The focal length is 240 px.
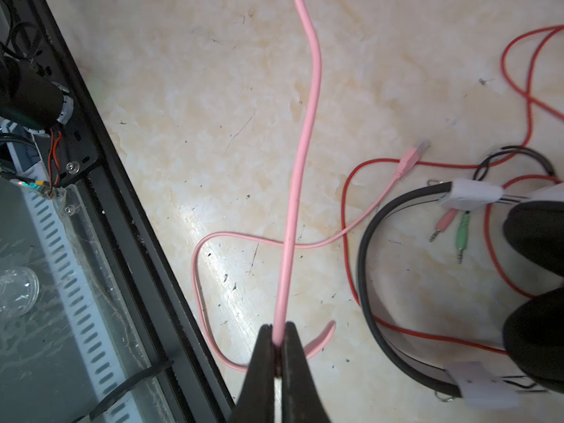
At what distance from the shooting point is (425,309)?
0.248 metres

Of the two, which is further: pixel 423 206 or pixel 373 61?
pixel 373 61

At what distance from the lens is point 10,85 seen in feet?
0.789

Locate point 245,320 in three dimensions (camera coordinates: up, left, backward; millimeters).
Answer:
(-111, 41, -263)

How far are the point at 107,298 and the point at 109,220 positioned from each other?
0.085 m

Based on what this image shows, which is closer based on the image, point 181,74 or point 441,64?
point 441,64

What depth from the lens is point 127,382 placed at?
23.7 centimetres

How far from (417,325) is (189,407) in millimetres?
251

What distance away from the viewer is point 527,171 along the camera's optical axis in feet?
0.830

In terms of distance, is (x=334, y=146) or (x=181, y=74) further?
(x=181, y=74)

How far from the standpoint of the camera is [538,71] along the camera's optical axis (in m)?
0.264

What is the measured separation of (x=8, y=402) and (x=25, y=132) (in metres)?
0.315

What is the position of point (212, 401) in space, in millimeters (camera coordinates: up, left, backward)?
(-187, 74, -258)

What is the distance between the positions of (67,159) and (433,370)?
455 millimetres

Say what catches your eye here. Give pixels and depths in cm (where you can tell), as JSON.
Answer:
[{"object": "small pink plug", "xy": [411, 158], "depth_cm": 26.0}, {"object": "counter", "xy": [205, 110], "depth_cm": 29.7}, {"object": "pink cable", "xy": [301, 146]}]

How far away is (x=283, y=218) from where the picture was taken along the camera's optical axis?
0.893ft

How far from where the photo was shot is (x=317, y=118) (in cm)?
28.2

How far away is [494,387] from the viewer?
0.185m
